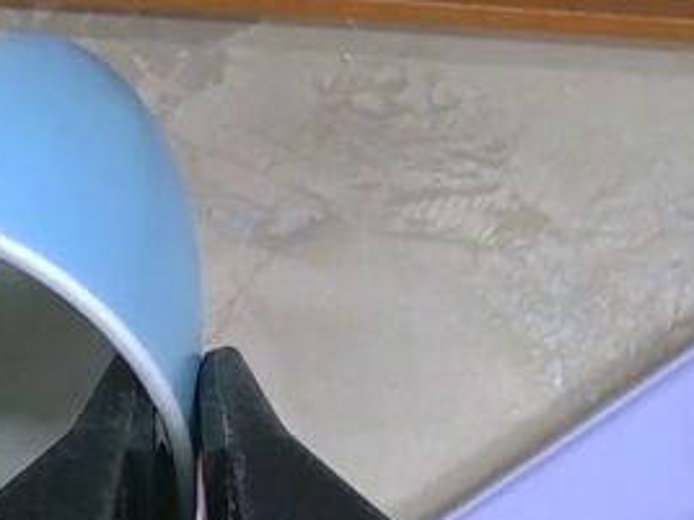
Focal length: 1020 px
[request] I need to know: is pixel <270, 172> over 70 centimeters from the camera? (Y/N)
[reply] N
